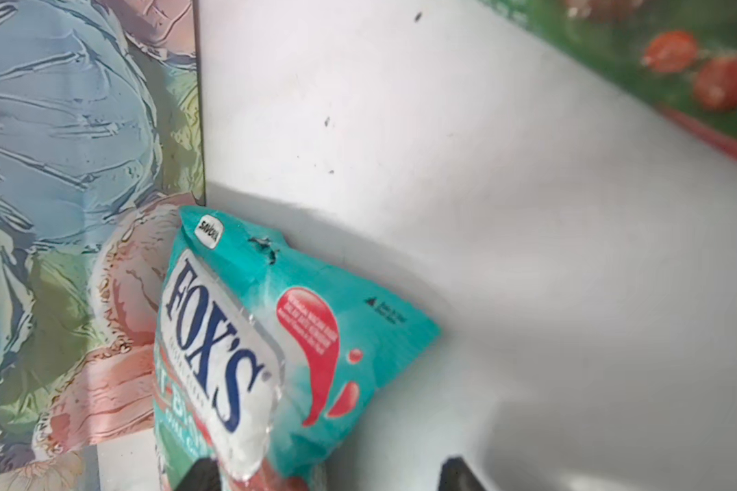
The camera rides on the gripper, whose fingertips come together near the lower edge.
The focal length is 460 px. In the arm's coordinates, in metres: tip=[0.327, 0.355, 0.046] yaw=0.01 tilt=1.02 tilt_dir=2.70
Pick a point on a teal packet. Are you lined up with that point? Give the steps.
Teal packet: at (283, 338)
Spot straight below the gripper: (418, 437)
Gap right in the image: about -0.024 m
Gap up in the image: about 0.021 m
Image right, in the arm's axes = (cos(yaw), sin(yaw)) = (cos(0.01), sin(0.01)) = (1.000, 0.010)
Image up, in the arm's axes = (-sin(yaw), cos(yaw)) = (-0.010, 1.000)
Move = gap right * image right + gap up * image up = -0.024 * (1.000, 0.010) + 0.021 * (-0.010, 1.000) = (-0.024, 0.021) m
Goal = tip + move = (0.327, 0.355) + (-0.024, 0.021) = (0.303, 0.376) m
Distance to move = sqrt((-0.024)^2 + 0.021^2) = 0.032 m
Lined up (within 0.02 m)? 0.032 >= 0.02, so no
